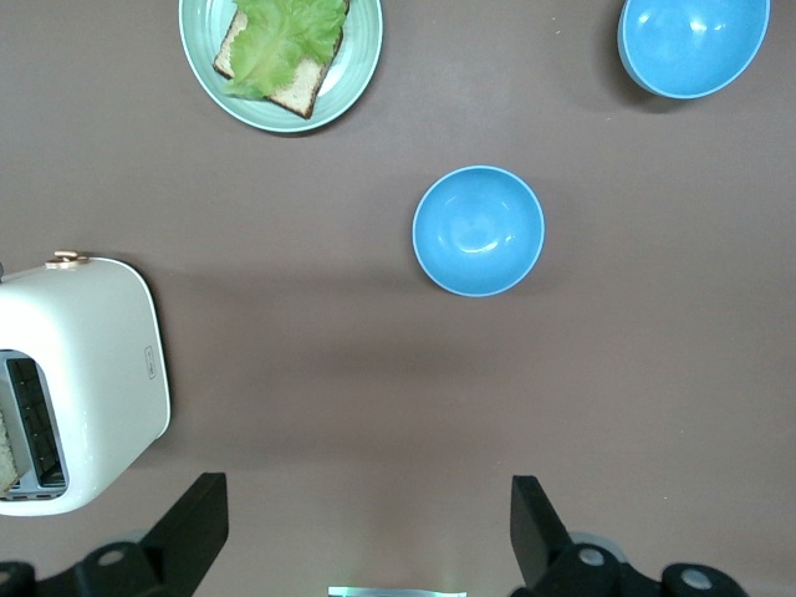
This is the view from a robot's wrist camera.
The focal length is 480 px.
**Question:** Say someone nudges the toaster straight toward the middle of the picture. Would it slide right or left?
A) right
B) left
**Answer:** A)

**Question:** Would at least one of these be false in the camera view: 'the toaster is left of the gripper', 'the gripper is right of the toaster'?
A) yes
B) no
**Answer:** B)

